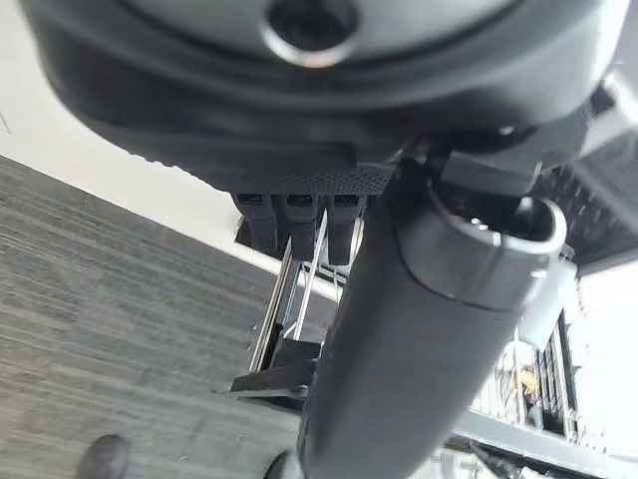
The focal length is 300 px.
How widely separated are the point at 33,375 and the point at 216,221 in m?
0.404

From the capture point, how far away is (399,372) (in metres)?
0.064

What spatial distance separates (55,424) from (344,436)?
66.2cm

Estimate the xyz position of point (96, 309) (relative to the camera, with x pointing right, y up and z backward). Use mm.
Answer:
(-451, -110, -573)

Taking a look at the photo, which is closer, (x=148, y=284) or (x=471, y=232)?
(x=471, y=232)

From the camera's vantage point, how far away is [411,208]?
0.175 ft

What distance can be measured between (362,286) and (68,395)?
684mm

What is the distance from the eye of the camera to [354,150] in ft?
0.185

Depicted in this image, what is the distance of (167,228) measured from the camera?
0.692 meters

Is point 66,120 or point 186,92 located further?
point 66,120

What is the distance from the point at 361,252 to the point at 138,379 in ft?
2.186

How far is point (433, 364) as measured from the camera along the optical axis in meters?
0.061

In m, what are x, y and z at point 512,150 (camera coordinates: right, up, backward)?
(0.031, 0.017, -0.052)

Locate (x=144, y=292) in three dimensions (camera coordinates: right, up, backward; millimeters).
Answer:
(-389, -84, -620)

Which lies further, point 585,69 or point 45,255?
point 45,255

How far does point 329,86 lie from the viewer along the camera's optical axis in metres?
0.046

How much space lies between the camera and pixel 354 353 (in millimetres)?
67

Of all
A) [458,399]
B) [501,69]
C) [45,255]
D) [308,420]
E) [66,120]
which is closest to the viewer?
[501,69]

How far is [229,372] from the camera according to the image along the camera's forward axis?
638mm

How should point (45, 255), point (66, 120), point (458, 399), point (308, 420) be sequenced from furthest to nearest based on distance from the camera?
1. point (45, 255)
2. point (66, 120)
3. point (308, 420)
4. point (458, 399)

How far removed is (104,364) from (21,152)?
0.435m

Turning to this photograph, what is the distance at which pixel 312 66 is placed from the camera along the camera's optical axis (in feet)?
0.147

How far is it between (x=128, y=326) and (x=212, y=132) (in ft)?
2.214
